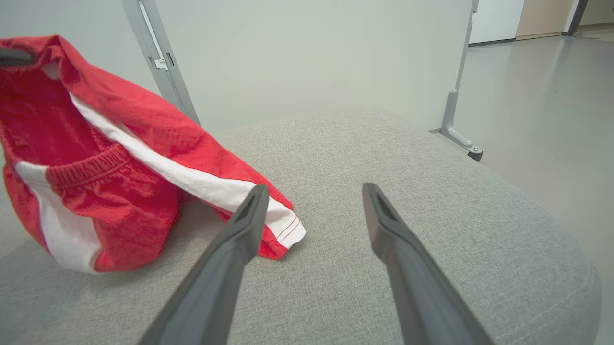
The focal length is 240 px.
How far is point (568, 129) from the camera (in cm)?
107.5
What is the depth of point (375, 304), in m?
0.187
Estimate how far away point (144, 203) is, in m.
0.206
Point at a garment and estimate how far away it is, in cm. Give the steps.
Pixel: (96, 158)
Endpoints: (55, 259), (175, 107)
Apparent size = sqrt((175 - 55)^2 + (259 - 107)^2) = 194 px
True size ≈ 15.5 cm
Depth = focal length * true size / apparent size = 240 * 15.5 / 194 = 19.2 cm
